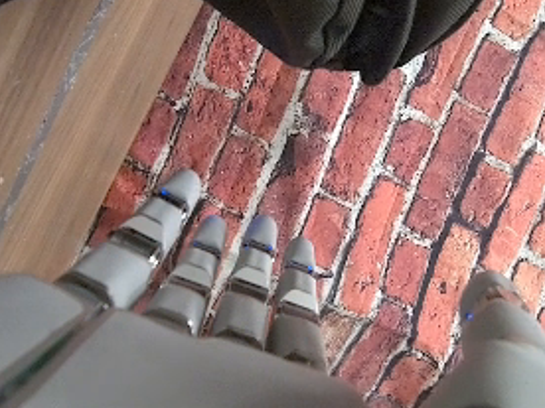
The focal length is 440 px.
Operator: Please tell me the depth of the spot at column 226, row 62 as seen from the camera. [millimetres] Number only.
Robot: 586
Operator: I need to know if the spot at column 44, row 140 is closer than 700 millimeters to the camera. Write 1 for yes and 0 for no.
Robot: 1
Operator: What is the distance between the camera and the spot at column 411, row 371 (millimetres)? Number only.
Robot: 623
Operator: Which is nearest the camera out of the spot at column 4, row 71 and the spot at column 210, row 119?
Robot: spot at column 4, row 71
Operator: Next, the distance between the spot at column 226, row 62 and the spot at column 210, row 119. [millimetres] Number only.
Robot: 71
